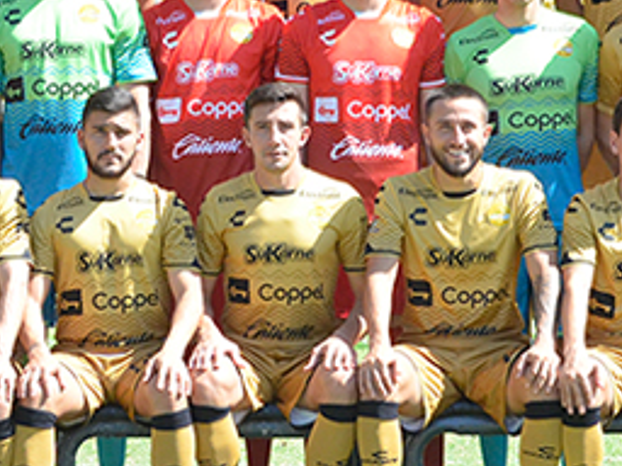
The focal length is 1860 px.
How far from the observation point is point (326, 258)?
5322 mm

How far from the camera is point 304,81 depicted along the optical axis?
5820 millimetres

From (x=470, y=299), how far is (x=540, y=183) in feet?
1.87

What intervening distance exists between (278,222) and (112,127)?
0.54 metres

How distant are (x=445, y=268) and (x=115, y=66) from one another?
1295 mm

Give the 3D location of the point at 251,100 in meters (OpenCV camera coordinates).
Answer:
(-0.17, -0.38, 5.30)

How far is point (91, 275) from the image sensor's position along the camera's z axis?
17.3 ft

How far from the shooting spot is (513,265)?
5307 mm

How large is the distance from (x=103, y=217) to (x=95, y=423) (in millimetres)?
588

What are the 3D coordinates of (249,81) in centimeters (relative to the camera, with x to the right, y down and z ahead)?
(-20, -49, 595)

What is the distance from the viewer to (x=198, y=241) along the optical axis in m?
5.39

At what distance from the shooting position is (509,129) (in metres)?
5.74

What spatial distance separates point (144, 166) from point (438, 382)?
1.11m

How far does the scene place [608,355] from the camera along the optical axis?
5.20 metres

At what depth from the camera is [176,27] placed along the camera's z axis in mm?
6034

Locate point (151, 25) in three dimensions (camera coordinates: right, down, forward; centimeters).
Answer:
(-52, -68, 610)

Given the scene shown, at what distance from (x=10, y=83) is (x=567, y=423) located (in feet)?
6.81

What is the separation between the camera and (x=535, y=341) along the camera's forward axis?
5.06m
